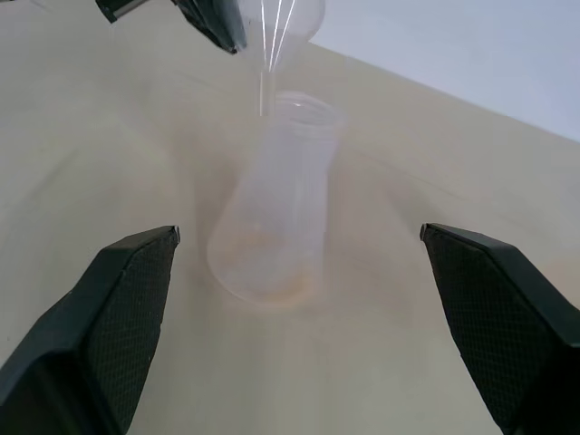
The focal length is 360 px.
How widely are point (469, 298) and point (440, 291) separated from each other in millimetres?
16

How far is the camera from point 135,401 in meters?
0.070

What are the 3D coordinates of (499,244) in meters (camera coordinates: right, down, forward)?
(0.045, 0.006, 0.074)

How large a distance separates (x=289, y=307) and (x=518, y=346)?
191 mm

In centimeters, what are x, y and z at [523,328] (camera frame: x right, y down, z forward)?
(4.1, 1.9, 6.1)

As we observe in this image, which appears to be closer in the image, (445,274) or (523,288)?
(523,288)

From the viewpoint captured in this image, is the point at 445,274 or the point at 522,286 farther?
the point at 445,274

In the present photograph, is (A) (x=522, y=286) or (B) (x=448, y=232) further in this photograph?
(B) (x=448, y=232)

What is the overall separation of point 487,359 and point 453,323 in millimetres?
13

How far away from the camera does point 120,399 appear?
0.064 m

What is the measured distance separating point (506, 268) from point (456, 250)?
15 mm

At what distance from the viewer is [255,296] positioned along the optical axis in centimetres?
25.0

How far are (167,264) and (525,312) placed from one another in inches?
3.13

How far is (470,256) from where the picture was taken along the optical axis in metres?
0.076

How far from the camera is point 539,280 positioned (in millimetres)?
64

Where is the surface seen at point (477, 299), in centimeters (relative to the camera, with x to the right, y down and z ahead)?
(4.0, 1.7, 7.4)

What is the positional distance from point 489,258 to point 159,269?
0.073m

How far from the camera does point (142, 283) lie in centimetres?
7.4

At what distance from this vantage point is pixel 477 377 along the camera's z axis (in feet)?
0.243

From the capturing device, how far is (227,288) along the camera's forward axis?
9.86 inches

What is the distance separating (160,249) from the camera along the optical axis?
87mm
